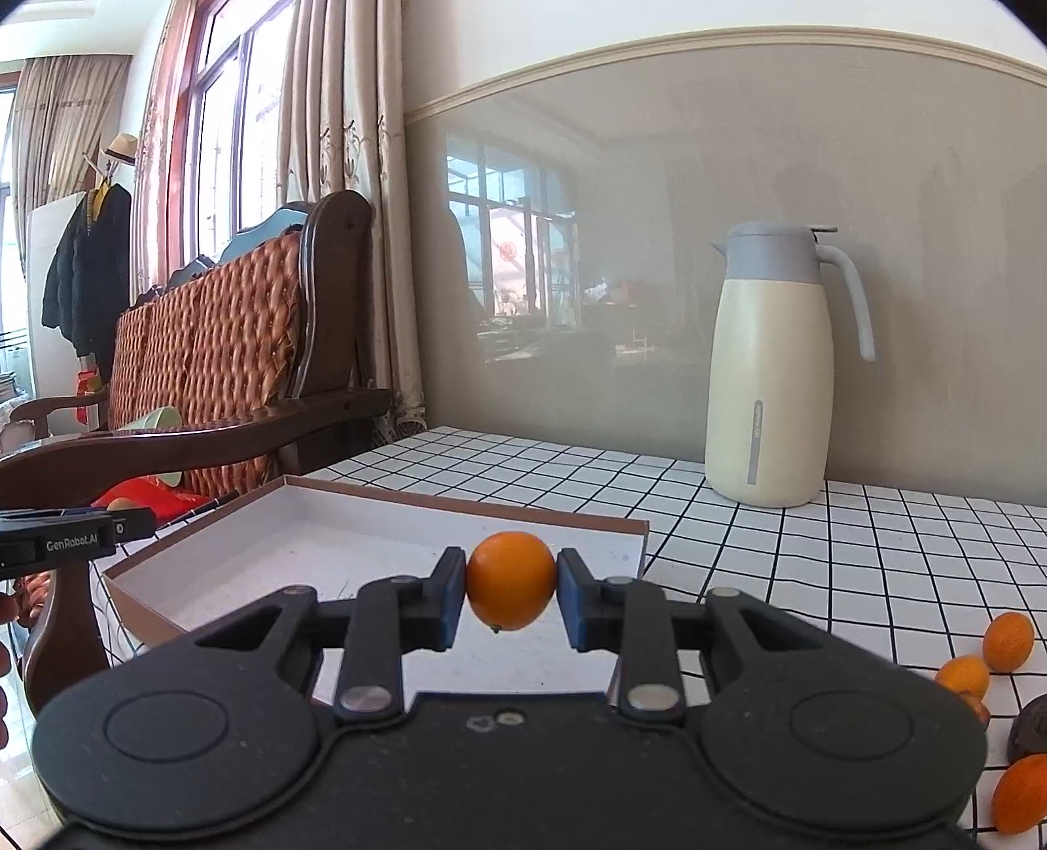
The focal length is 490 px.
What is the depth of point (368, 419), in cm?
75.4
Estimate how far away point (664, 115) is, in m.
0.499
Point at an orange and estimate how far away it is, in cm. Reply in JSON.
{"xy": [510, 573], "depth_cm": 12.5}
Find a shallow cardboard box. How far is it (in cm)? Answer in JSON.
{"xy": [328, 535], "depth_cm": 40.6}
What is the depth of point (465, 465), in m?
0.592
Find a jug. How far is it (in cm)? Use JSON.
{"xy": [772, 337], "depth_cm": 39.0}
